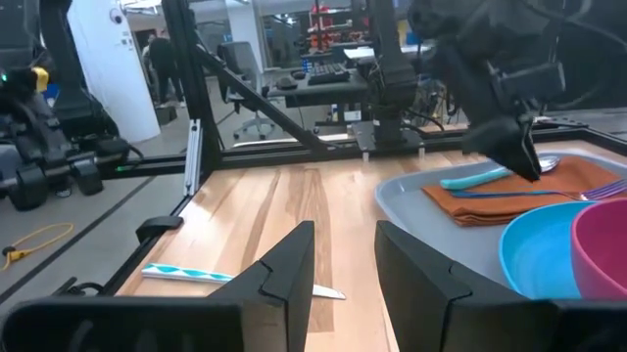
The gripper tips — how far from the spoon?
=> 39.5 cm
How far do the fingertips need to slide left or right to match up with the knife @ (155, 270)?
=> 18.9 cm to the left
Does the TCP fall short of the knife @ (155, 270) after 50 cm along its heading?
=> no
